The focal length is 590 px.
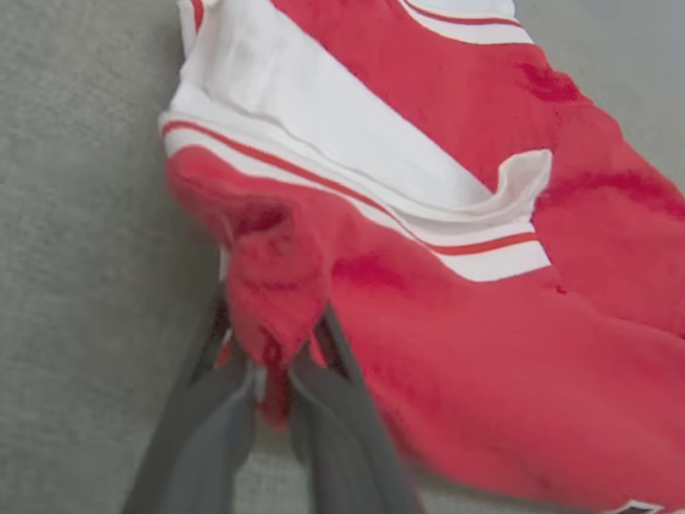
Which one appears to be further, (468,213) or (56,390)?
(468,213)

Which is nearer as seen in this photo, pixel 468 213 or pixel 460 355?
pixel 460 355

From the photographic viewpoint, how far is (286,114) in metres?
0.184

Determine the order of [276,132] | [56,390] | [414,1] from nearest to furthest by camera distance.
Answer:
1. [56,390]
2. [276,132]
3. [414,1]

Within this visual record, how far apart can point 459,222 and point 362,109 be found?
0.054 metres

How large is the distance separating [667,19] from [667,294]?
2.248 ft

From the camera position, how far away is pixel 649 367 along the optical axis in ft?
0.827

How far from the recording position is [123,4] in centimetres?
17.3

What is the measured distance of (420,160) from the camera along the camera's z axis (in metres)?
0.223

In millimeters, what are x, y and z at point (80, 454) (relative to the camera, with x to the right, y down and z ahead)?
(-61, 46, 133)

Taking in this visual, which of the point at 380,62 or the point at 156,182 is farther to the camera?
the point at 380,62

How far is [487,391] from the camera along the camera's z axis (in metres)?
0.181

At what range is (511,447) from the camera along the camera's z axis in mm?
183

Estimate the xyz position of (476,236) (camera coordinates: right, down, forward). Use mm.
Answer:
(51, -8, 227)

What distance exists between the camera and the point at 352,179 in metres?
0.193

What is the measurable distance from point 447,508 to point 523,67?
0.654 feet

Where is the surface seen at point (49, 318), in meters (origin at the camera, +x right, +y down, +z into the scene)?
(-0.070, 0.015, 0.136)

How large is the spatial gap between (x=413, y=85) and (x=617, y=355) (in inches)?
5.30

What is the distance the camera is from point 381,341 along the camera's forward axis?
0.563ft

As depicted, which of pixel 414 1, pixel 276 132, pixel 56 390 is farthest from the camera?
pixel 414 1

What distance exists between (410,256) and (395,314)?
0.063ft

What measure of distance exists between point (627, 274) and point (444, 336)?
13.7 cm

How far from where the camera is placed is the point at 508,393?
0.608ft
